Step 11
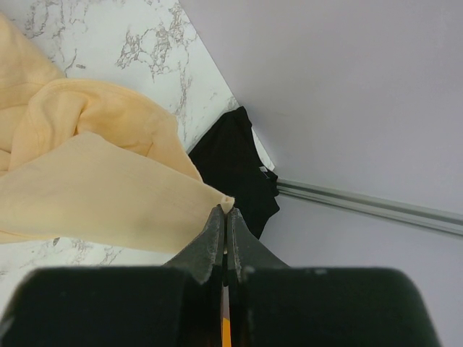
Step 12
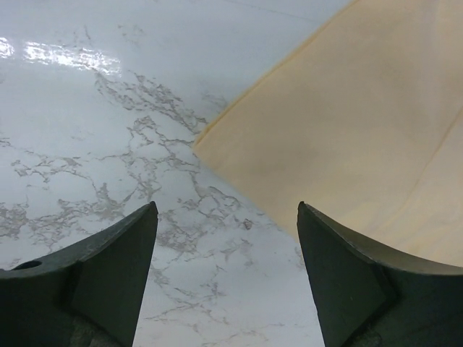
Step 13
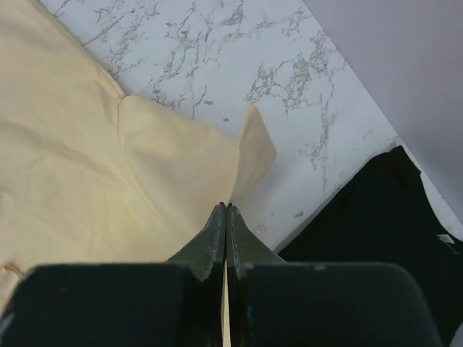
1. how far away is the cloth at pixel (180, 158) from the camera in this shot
Roughly 28.1cm.
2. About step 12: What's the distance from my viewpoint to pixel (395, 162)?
Roughly 24.2cm.
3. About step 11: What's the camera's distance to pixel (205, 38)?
Roughly 43.0cm.
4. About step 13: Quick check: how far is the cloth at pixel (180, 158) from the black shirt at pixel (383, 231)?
Roughly 25.5cm.
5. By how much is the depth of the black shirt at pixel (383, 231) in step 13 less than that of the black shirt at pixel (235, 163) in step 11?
16.3cm.
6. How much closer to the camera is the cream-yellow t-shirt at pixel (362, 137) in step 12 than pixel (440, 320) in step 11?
17.3cm.
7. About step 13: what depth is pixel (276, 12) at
Roughly 33.4cm.
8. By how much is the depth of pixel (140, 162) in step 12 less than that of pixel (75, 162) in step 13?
8.2cm.
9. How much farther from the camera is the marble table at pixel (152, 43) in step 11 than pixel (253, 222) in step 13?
5.3cm.
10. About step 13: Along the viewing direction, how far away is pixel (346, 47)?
Roughly 34.1cm.
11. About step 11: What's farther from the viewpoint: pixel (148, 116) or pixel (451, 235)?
Pixel (451, 235).
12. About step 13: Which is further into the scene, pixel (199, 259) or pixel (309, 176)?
Pixel (309, 176).
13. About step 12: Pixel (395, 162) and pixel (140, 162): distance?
Roughly 21.1cm.
